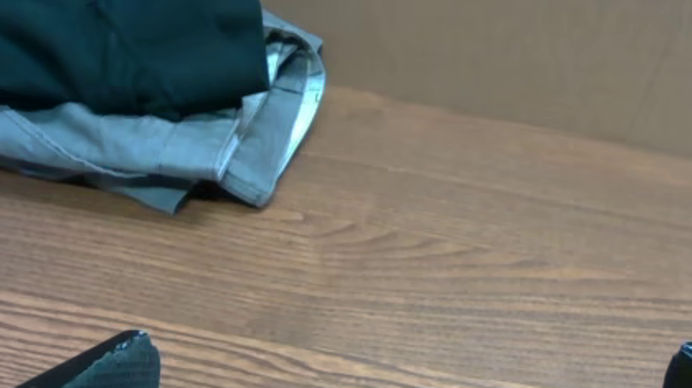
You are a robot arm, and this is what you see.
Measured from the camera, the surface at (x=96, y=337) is 301 mm away.
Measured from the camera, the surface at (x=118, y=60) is 388 mm away.
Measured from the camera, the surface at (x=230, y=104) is 397 mm away.
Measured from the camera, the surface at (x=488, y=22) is 544 mm away.
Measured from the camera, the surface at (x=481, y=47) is 560 mm away.
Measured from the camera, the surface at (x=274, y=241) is 380 mm away.
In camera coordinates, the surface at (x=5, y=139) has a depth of 371 mm.
